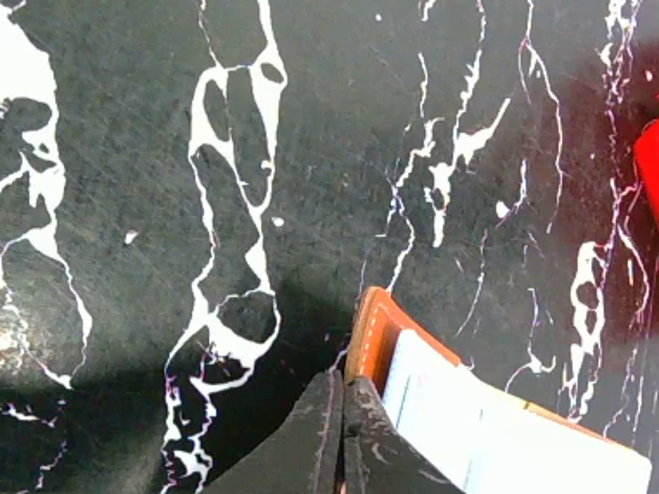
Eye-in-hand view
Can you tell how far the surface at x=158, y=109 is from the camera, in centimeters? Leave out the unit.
15.6
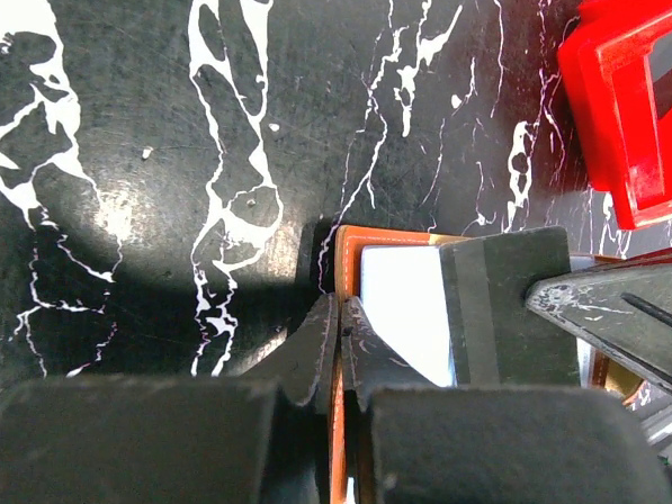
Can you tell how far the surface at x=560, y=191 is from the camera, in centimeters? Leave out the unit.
25.9
